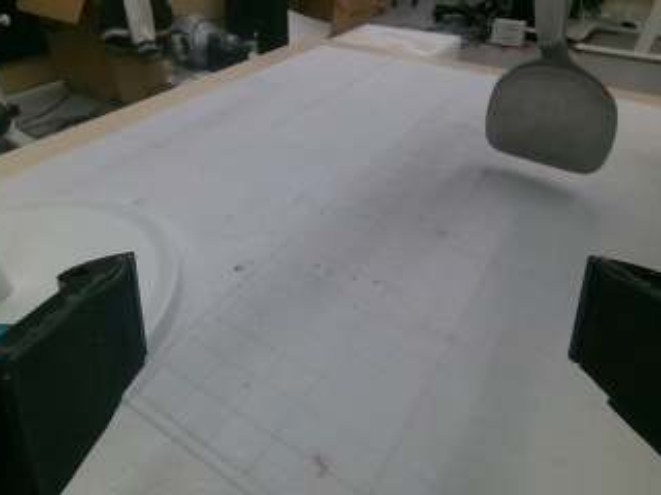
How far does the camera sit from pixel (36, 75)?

About 221.9 cm

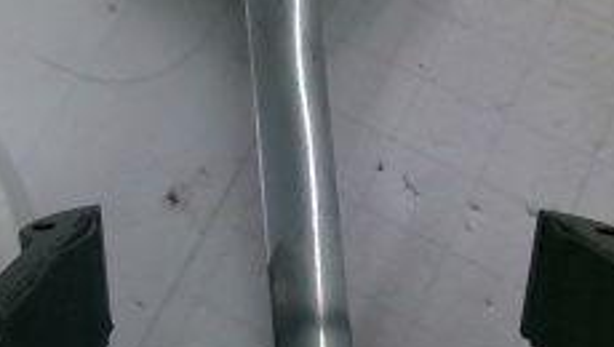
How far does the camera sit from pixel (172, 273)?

About 13.4 cm

